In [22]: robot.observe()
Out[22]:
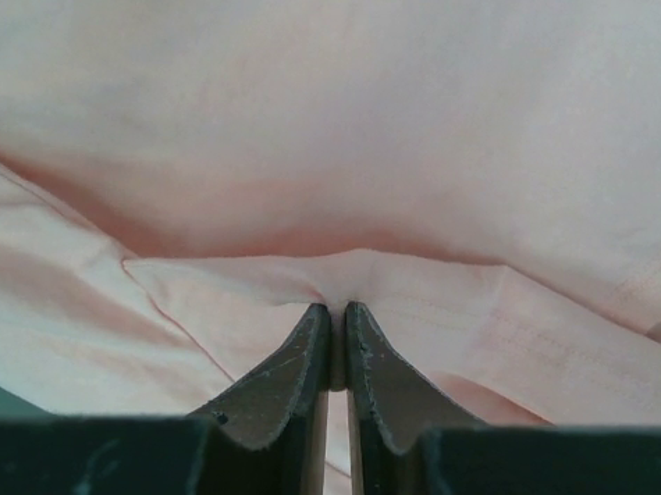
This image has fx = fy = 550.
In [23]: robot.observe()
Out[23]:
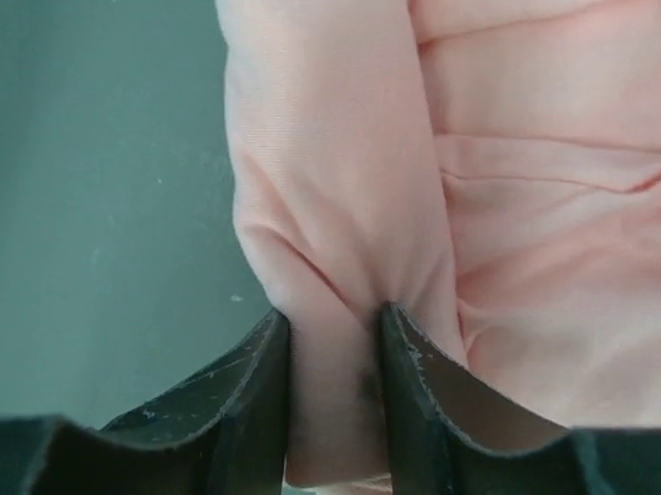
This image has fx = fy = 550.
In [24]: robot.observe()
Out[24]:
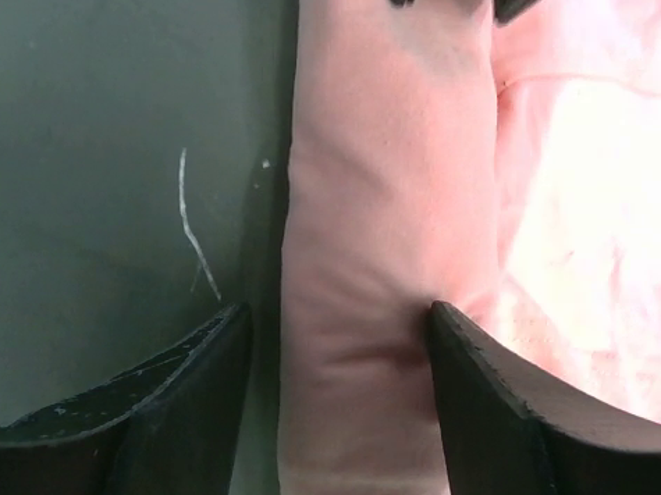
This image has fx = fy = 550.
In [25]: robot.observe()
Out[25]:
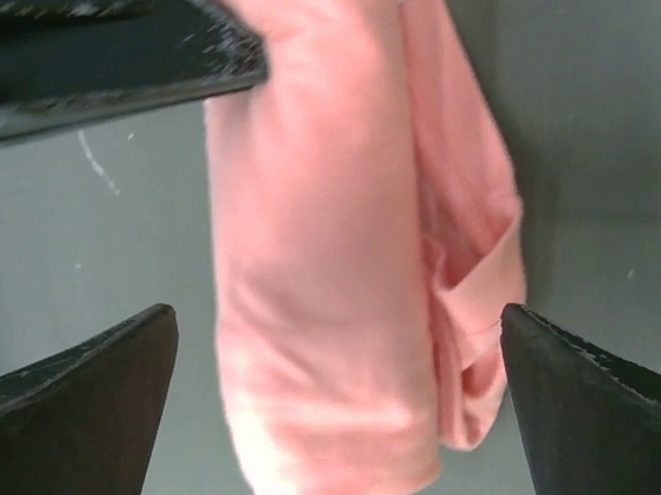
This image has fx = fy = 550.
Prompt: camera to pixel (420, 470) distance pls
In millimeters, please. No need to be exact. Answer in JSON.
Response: {"answer_mm": 165}

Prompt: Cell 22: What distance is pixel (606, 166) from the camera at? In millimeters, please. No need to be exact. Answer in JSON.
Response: {"answer_mm": 200}

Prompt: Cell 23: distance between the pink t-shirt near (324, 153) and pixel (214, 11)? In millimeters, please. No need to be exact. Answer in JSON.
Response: {"answer_mm": 84}

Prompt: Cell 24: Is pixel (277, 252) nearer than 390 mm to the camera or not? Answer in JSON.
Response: {"answer": true}

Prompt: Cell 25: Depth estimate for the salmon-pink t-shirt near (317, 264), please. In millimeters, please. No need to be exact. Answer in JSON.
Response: {"answer_mm": 153}

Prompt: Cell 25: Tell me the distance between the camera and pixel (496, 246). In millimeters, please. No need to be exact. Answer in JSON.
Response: {"answer_mm": 159}

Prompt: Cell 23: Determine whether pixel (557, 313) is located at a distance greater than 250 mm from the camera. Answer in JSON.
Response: {"answer": false}

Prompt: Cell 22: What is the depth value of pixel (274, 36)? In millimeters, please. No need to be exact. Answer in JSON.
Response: {"answer_mm": 190}

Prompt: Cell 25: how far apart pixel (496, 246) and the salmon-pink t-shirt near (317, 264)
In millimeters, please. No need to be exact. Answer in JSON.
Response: {"answer_mm": 53}

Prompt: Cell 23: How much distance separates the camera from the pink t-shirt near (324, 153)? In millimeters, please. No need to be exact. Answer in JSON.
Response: {"answer_mm": 131}

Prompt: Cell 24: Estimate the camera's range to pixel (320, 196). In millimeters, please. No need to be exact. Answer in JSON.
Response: {"answer_mm": 141}

